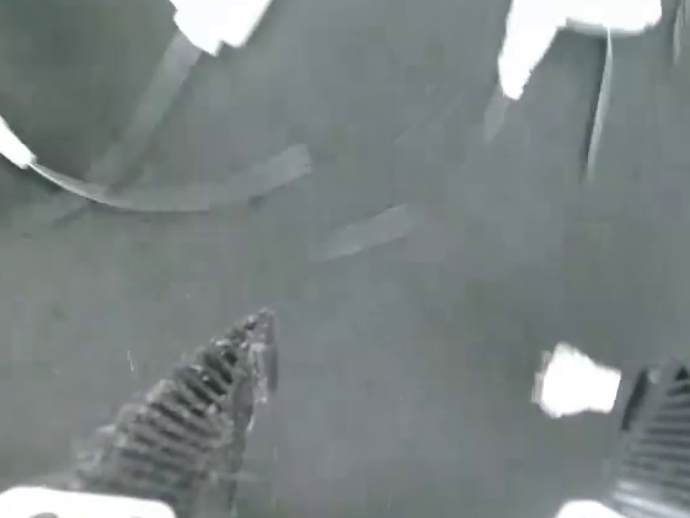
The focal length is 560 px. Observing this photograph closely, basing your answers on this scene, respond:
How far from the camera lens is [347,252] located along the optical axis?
0.872 feet

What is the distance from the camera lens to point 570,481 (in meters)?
0.314

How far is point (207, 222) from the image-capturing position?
0.252 metres

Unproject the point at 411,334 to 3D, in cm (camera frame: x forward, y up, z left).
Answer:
(28.0, -3.7, -3.3)

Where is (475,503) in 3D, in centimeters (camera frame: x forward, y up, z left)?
(31.0, -13.3, -7.1)

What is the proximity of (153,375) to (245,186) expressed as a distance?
3.99 inches

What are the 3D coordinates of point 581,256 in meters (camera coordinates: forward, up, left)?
(0.284, 0.001, -0.117)

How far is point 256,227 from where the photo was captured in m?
0.257

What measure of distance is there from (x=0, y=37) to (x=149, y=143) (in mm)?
71

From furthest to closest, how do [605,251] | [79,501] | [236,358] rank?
[605,251], [236,358], [79,501]

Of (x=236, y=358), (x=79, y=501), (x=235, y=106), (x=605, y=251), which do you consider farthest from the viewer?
(x=605, y=251)

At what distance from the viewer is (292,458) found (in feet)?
0.942

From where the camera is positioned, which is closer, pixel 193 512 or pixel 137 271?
pixel 193 512

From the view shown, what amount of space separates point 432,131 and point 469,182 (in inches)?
1.20

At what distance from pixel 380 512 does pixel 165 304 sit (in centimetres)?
16.0

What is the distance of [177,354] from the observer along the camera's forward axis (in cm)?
26.4

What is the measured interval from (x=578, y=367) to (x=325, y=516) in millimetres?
154

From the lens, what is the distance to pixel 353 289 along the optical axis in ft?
0.887

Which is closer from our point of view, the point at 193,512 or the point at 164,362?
the point at 193,512

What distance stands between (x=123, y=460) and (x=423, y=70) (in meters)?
0.214

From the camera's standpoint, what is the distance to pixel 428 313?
0.914 feet

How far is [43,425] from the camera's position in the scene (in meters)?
0.262

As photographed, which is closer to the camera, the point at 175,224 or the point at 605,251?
the point at 175,224
